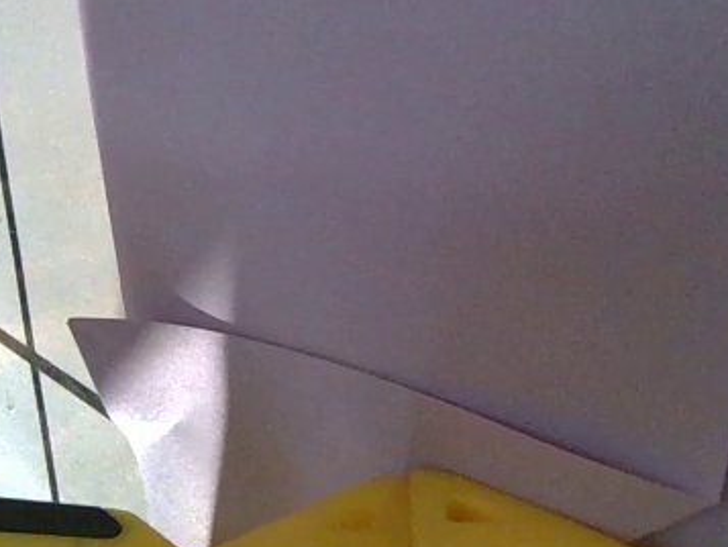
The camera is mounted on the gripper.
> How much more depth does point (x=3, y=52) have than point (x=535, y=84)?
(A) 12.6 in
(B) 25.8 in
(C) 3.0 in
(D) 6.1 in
C
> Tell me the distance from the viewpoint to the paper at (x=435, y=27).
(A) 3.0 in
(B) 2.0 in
A
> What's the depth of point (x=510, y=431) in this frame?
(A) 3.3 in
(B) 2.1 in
A
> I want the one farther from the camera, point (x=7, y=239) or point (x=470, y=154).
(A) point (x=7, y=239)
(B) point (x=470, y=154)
A
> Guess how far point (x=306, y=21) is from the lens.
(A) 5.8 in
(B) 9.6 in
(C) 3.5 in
C
